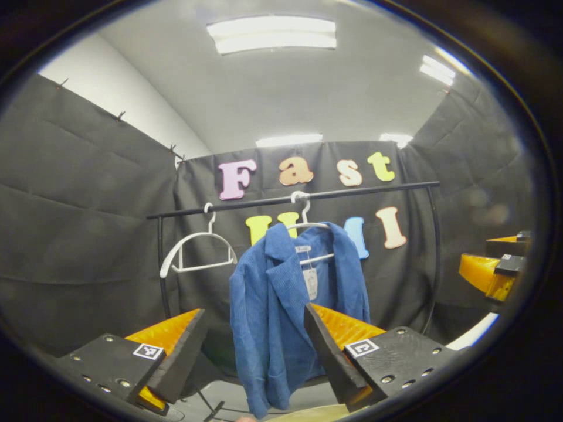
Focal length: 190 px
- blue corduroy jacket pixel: [282, 305]
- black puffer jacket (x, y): Not visible
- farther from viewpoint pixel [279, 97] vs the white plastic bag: Not in the image
